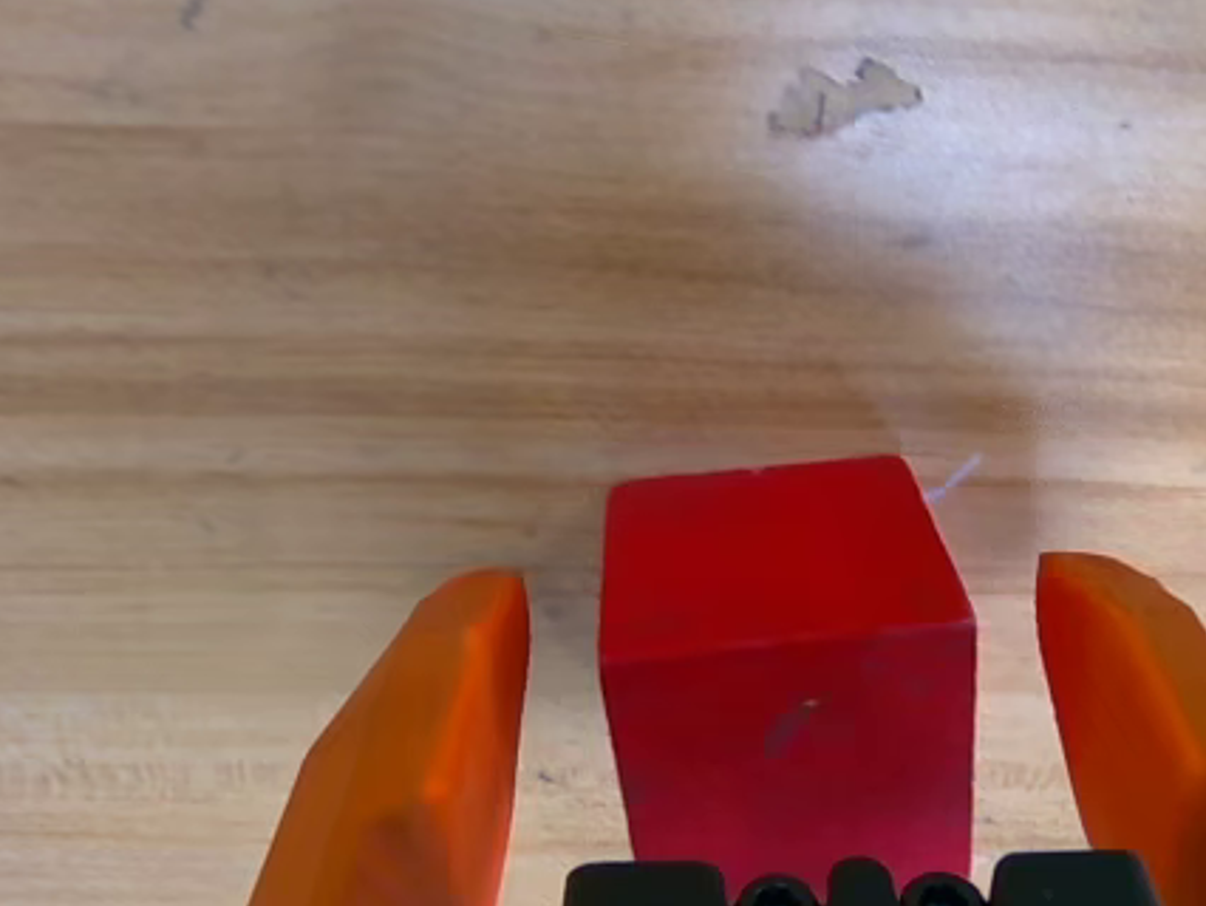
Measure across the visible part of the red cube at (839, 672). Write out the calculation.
Physical size ≈ 3.8 cm
Endpoints: (604, 685), (975, 666)
Size in the image = √((975 − 604)² + (685 − 666)²) = 371 px
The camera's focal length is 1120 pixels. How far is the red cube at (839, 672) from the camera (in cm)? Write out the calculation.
Depth = focal length × physical size / size in the image = 1120 × 3.8 / 371 = 11.5 cm
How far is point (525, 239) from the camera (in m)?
0.133
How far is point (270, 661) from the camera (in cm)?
16.1
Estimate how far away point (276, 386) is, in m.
0.140
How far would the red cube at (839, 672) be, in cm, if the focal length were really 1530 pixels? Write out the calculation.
Depth = focal length × physical size / size in the image = 1530 × 3.8 / 371 = 15.7 cm
